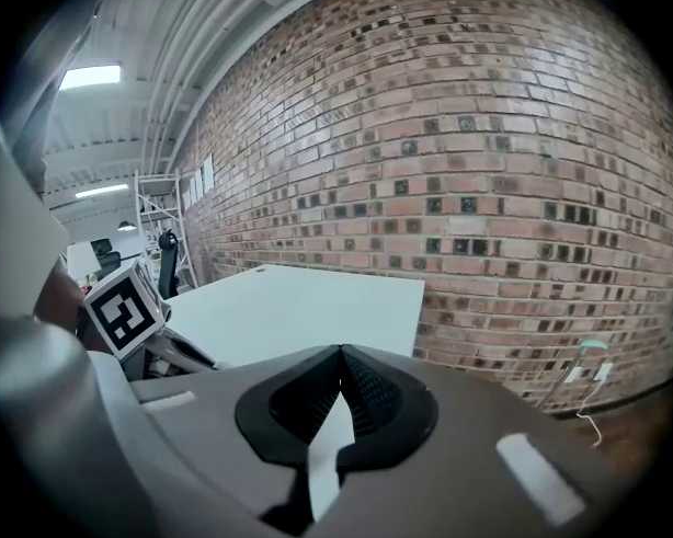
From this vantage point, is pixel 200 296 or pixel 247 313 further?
pixel 200 296

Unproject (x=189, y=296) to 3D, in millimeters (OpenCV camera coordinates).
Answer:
(-570, 109, 519)

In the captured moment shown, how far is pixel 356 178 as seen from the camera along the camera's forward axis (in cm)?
51.3

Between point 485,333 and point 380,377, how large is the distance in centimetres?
61.6

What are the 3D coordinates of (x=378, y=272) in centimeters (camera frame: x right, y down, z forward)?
(14.9, 1.2, 57.3)

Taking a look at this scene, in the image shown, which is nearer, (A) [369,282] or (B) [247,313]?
(B) [247,313]

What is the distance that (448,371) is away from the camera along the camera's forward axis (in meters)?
0.066

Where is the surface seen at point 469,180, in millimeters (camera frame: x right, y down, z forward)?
(365, -243, 345)

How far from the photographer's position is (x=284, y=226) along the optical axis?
0.753 m

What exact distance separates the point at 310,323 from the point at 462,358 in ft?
1.918

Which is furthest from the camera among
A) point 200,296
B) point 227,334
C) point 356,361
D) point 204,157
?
point 204,157

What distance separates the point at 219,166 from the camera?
37.42 inches

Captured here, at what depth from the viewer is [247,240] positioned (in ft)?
3.160

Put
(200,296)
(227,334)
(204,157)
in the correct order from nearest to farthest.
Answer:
(227,334), (200,296), (204,157)

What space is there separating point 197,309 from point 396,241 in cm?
66.3

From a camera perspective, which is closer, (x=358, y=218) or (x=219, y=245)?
(x=358, y=218)

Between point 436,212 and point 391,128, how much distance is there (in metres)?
0.296

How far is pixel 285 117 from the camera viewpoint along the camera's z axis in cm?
57.3

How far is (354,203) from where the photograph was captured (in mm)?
545

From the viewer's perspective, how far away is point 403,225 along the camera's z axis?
48.2 centimetres

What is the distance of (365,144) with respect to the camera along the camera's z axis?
1.509 feet

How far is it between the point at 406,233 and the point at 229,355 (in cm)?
54.2

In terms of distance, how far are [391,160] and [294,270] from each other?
0.578 meters
